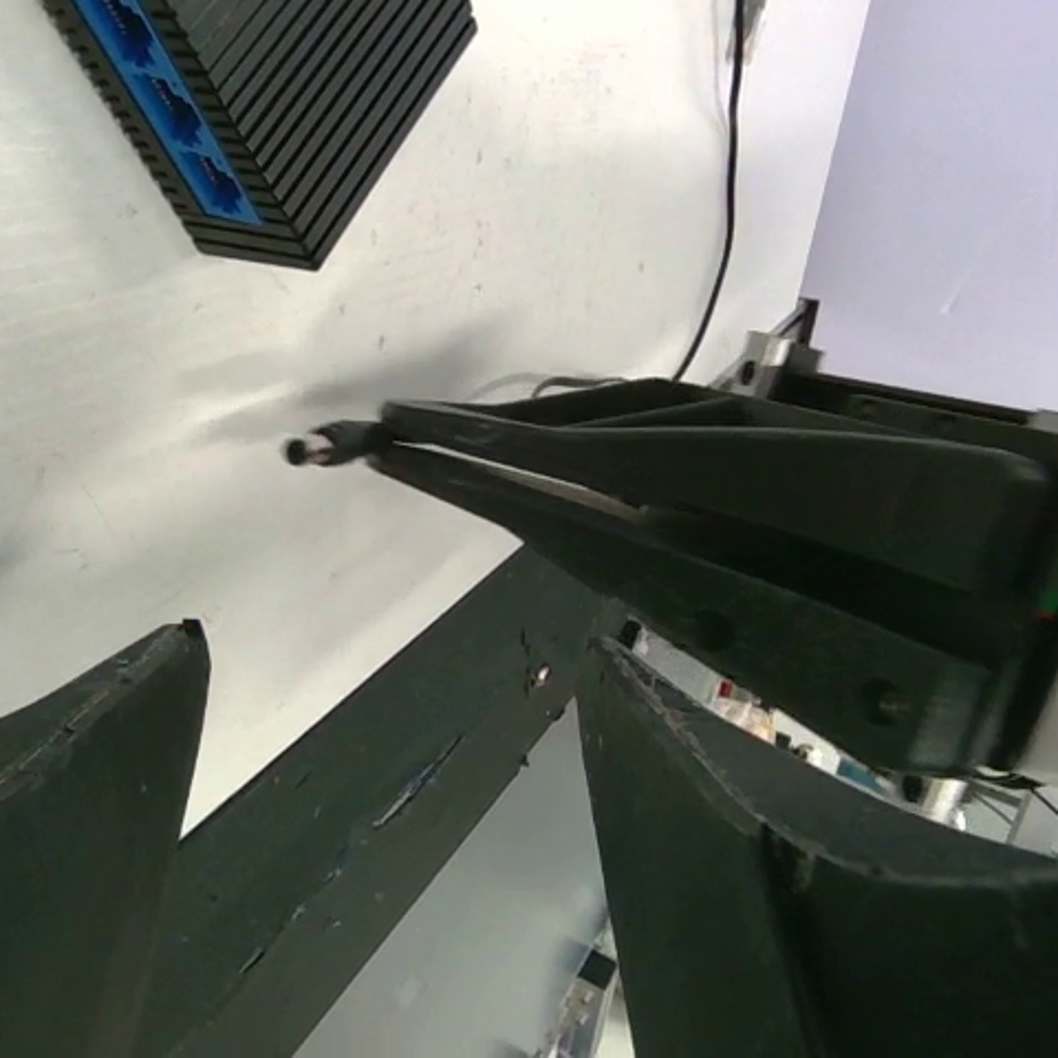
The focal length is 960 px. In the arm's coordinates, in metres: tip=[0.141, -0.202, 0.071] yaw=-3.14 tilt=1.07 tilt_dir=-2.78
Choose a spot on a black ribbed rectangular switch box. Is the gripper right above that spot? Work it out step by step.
Black ribbed rectangular switch box: at (265, 93)
Going straight down, the gripper lands at: (92, 532)
Offset right in the picture ≈ 0.026 m
Offset up in the picture ≈ 0.074 m
Picture right, in the arm's axes = (cos(yaw), sin(yaw)) = (cos(-3.14), sin(-3.14)) = (-1.000, -0.002)
Picture up, in the arm's axes = (-sin(yaw), cos(yaw)) = (0.002, -1.000)
Move = offset right × picture right + offset up × picture up = 0.026 × (-1.000, -0.002) + 0.074 × (0.002, -1.000) = (-0.026, -0.074) m
Target = tip + move = (0.141, -0.202) + (-0.026, -0.074) = (0.115, -0.276) m
Distance to move = √((-0.026)² + (-0.074)²) = 0.078 m
Lined up (within 0.02 m)? 0.078 ≥ 0.02, so no
